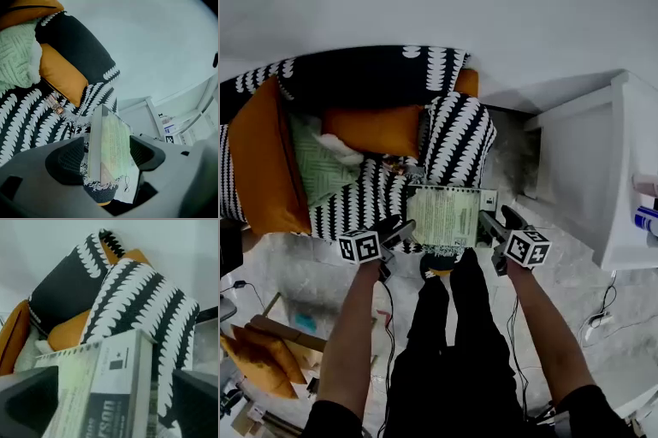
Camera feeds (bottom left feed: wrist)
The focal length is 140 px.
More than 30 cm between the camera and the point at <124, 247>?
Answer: Yep
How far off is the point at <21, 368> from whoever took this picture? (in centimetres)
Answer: ~51.1 cm
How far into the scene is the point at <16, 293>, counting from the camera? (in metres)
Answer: ~0.730 m
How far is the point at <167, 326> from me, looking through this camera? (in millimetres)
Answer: ~255 mm
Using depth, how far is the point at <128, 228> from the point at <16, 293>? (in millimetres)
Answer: ~702 mm
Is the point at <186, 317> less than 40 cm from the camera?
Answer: Yep
